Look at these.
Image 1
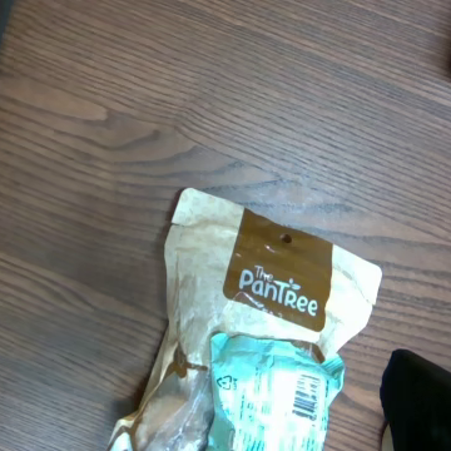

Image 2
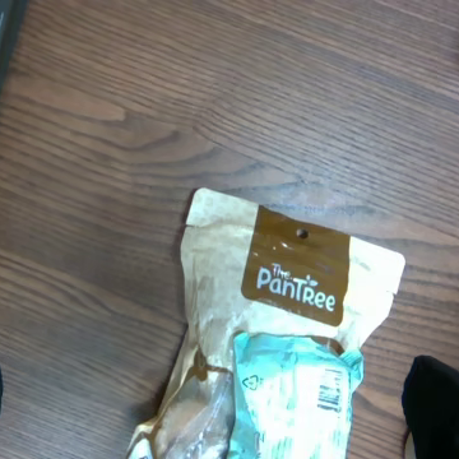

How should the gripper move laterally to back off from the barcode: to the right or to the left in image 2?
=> Left.
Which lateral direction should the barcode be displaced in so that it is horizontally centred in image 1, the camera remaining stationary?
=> Left.
